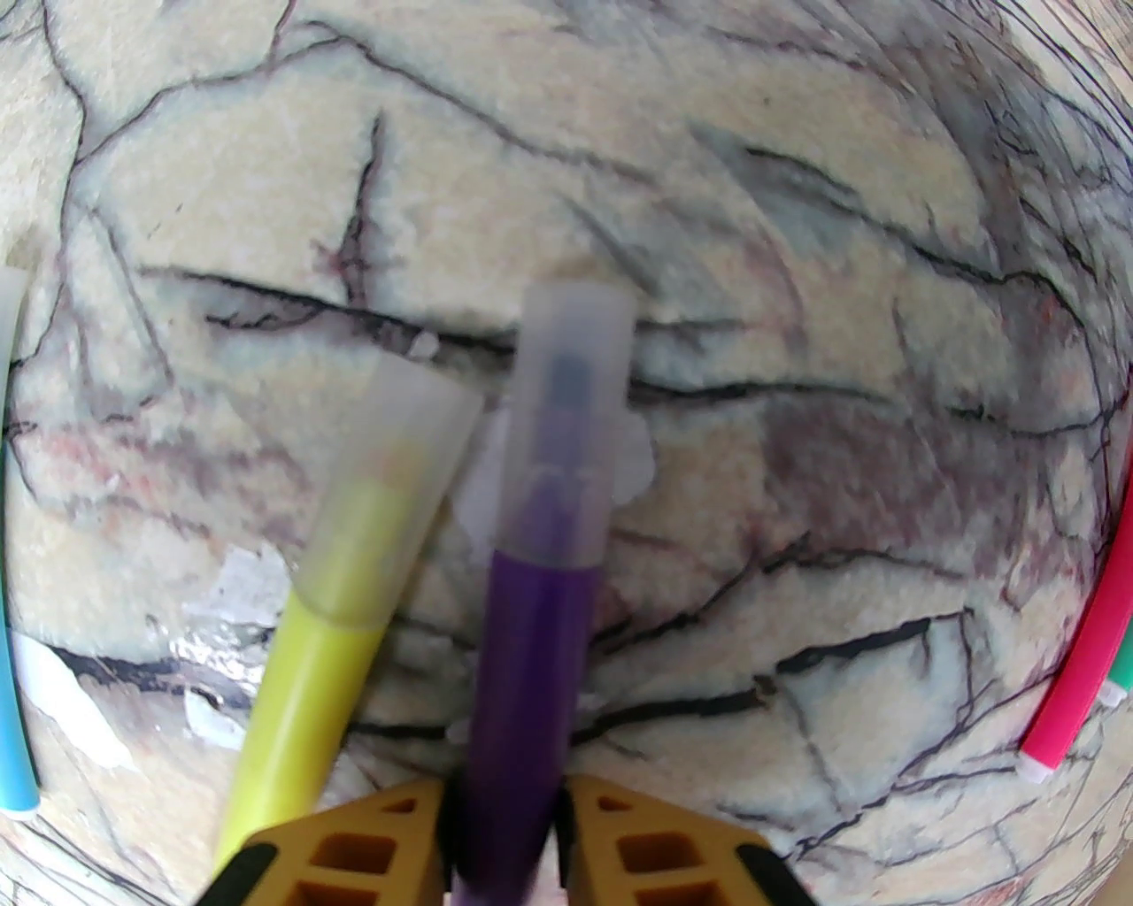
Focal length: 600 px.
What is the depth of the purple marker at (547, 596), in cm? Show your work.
True size ≈ 1.4 cm
Edge pixels: (488, 589), (592, 602)
Apparent size = √((592 − 488)² + (602 − 589)²) = 105 px
Distance = focal length × true size / apparent size = 600 × 1.4 / 105 = 8.0 cm
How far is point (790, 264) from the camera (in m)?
0.083
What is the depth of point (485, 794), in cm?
7.8
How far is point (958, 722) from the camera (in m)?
0.093
